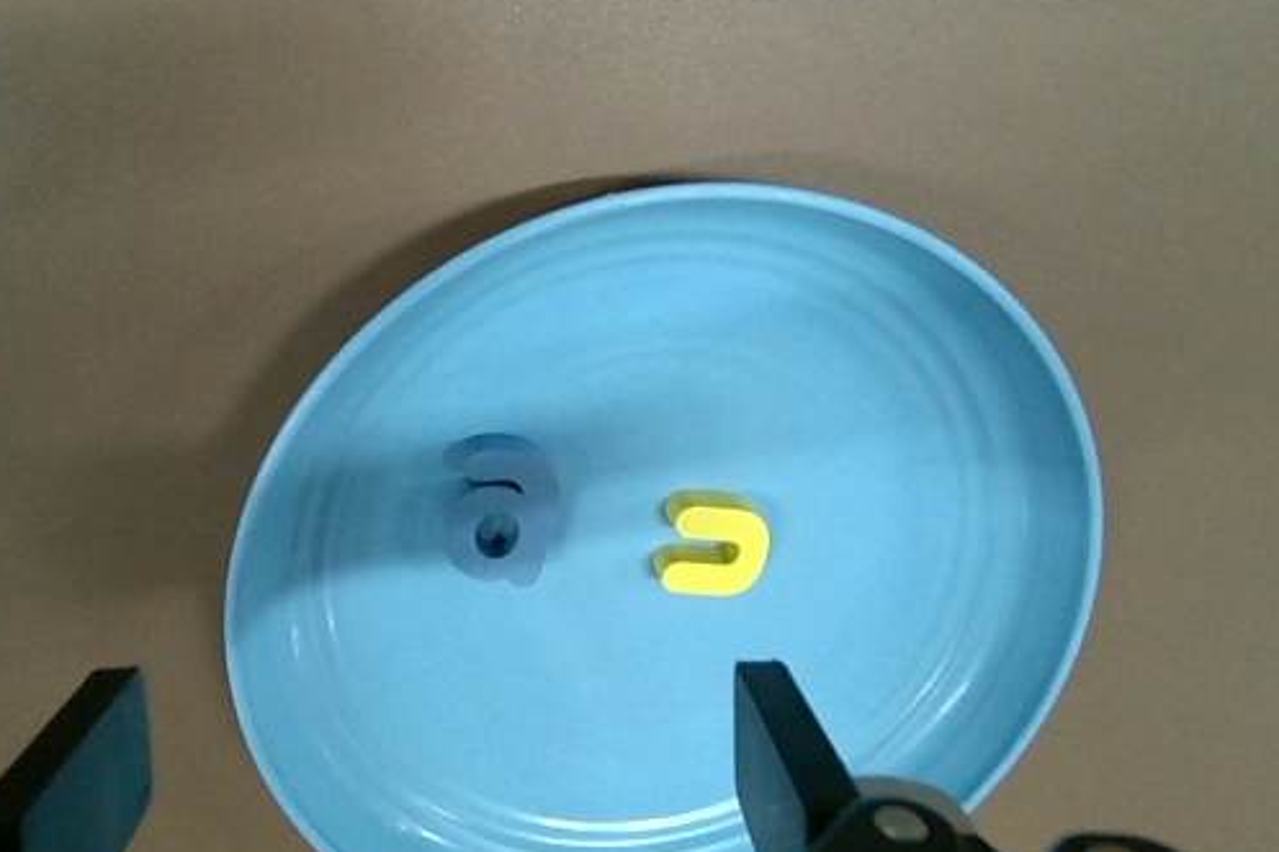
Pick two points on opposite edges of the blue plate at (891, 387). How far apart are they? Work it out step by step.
Physical size ≈ 19.1 cm
Edge pixels: (248, 741), (1067, 372)
Size in the image = sqrt((1067 - 248)^2 + (741 - 372)^2) = 898 px
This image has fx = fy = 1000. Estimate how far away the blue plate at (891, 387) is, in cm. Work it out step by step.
Depth = focal length * physical size / size in the image = 1000 * 19.1 / 898 = 21.3 cm
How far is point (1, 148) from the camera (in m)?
0.20
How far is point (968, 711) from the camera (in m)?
0.25
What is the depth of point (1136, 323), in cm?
23.5
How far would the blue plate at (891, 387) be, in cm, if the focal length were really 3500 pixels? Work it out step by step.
Depth = focal length * physical size / size in the image = 3500 * 19.1 / 898 = 74.4 cm
